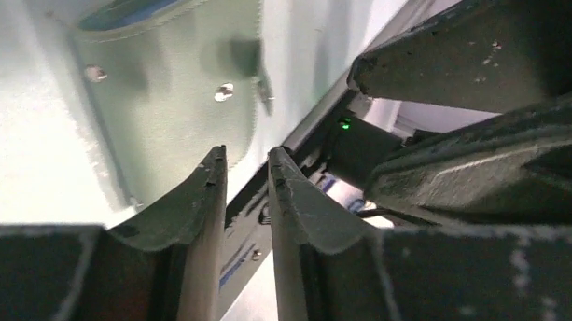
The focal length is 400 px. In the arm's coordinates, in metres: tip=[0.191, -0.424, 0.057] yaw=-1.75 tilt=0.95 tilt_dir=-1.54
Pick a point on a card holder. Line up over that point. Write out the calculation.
Card holder: at (167, 44)
Going straight down, the gripper lands at: (178, 117)
Gap right in the image ≈ 0.000 m
Gap up in the image ≈ 0.036 m
Image right, in the arm's axes = (cos(yaw), sin(yaw)) = (cos(-1.75), sin(-1.75)) = (-0.178, -0.984)
Image up, in the arm's axes = (-sin(yaw), cos(yaw)) = (0.984, -0.178)
Move = gap right × image right + gap up × image up = 0.000 × (-0.178, -0.984) + 0.036 × (0.984, -0.178) = (0.035, -0.006) m
Goal = tip + move = (0.191, -0.424) + (0.035, -0.006) = (0.226, -0.430) m
Distance to move = √(0.035² + (-0.006)²) = 0.036 m
Lined up already (within 0.02 m)? 0.036 ≥ 0.02, so no
